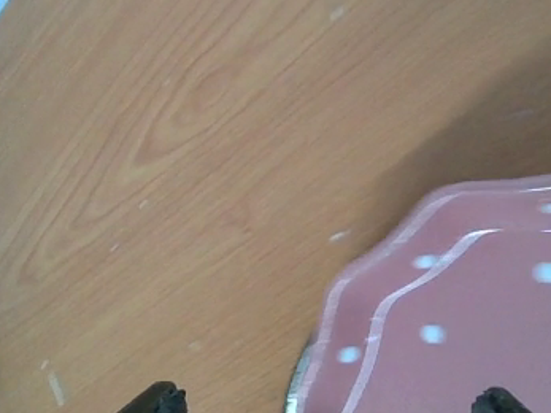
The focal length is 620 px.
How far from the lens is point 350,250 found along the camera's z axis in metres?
0.261

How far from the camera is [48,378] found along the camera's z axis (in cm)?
40.5

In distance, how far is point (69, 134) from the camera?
1.333ft

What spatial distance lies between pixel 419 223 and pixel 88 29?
0.292 metres

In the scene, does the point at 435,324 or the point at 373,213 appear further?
the point at 373,213

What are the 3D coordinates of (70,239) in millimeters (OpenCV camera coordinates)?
(-127, 20, 398)

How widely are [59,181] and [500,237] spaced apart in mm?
310

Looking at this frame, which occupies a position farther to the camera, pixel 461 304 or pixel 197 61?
pixel 197 61

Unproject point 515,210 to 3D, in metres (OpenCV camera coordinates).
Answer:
(0.067, 0.001, 0.170)

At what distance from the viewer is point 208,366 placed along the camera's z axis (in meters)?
0.312

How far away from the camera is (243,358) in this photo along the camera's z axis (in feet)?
0.975

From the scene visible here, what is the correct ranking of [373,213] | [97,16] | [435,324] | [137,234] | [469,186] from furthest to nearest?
[97,16] → [137,234] → [373,213] → [435,324] → [469,186]

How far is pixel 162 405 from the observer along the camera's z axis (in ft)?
0.272

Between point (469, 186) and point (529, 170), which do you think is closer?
point (469, 186)

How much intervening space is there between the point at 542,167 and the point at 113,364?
0.261m

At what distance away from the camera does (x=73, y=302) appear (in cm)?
39.2

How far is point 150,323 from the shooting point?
34.3 centimetres

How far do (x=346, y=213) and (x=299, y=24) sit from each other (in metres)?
0.092

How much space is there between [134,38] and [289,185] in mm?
150

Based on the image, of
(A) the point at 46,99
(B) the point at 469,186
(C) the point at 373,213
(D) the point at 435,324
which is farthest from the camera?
(A) the point at 46,99

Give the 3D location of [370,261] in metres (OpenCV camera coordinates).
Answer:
(0.031, 0.017, 0.198)

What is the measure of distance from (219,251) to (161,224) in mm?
47

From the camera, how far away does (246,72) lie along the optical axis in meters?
0.306
